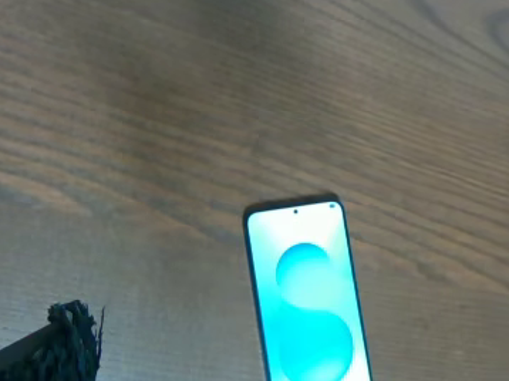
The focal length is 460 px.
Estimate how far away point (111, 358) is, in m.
0.281
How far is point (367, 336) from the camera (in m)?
0.344
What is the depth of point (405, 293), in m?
0.360
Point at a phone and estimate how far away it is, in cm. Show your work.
Location: (296, 229)
Edge pixels: (259, 325), (358, 308)
Size in the image = √((358 - 259)² + (325 - 308)²) = 100 px
Physical size ≈ 7.3 cm
Depth = focal length × physical size / size in the image = 460 × 7.3 / 100 = 33.6 cm
